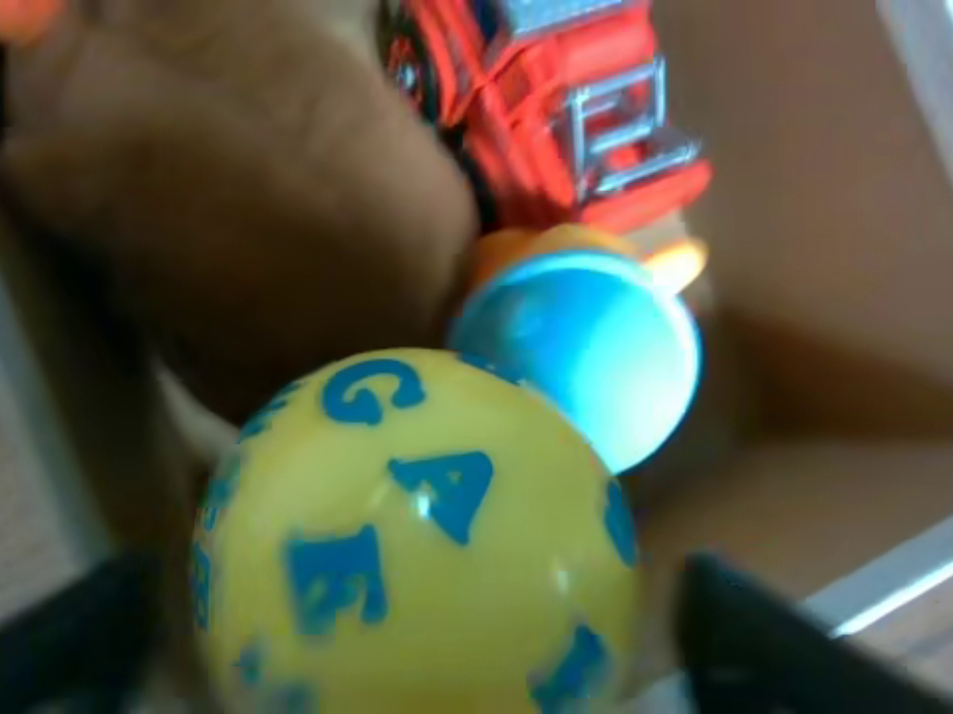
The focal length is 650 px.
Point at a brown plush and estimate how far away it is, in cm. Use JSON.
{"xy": [223, 221], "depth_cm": 11.4}
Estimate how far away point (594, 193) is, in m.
0.16
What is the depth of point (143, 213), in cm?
11.3
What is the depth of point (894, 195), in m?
0.15
